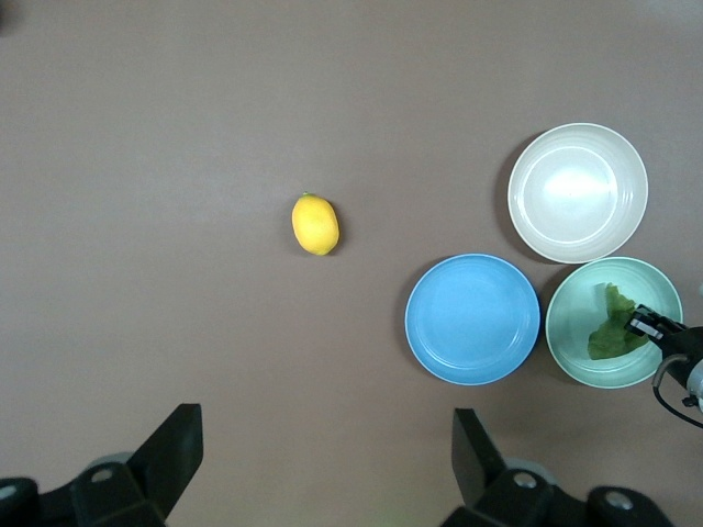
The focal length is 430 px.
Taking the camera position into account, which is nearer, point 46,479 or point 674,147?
point 674,147

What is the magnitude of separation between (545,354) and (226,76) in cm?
63.5

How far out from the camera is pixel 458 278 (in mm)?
636

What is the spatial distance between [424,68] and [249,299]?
1.409 ft

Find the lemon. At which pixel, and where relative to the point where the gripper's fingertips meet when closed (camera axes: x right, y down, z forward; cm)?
(315, 225), offset (-4.3, -12.0, 41.6)

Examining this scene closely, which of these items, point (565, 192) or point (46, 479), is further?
point (46, 479)

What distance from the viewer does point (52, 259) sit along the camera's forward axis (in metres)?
0.661

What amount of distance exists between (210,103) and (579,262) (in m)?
0.588

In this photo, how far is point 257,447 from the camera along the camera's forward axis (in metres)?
0.684

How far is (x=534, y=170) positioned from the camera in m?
0.612

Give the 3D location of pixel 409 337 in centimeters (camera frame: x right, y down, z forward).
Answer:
(8.0, 10.3, 63.3)

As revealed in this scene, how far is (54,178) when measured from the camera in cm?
64.6

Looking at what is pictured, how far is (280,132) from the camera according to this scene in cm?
62.9

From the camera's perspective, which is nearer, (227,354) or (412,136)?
(412,136)

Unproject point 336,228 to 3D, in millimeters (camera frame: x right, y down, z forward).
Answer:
(-26, -55, 600)

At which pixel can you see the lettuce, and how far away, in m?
(612, 331), 0.624 m

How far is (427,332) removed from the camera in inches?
25.46

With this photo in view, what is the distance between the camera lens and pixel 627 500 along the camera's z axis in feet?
0.312

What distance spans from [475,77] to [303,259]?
0.366 meters
